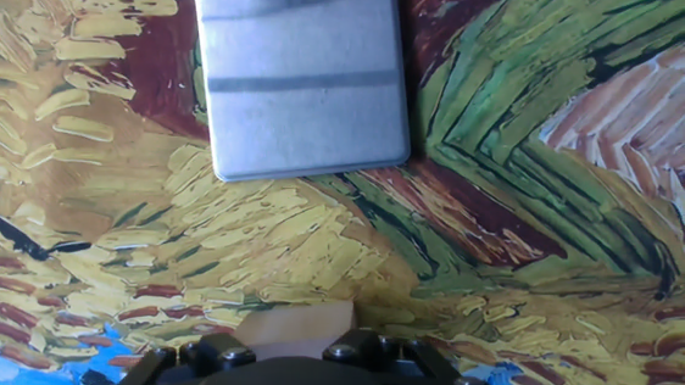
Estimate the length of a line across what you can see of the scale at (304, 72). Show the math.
Physical size ≈ 10.0 cm
Edge pixels: (204, 78), (402, 60)
Size in the image = sqrt((402 - 204)^2 + (78 - 60)^2) = 199 px
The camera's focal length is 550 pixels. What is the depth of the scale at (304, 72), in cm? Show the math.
Depth = focal length * physical size / size in the image = 550 * 10.0 / 199 = 27.6 cm
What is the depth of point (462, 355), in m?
0.283
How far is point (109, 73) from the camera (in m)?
0.298
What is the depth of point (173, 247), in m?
0.299
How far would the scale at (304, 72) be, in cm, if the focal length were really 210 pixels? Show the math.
Depth = focal length * physical size / size in the image = 210 * 10.0 / 199 = 10.6 cm
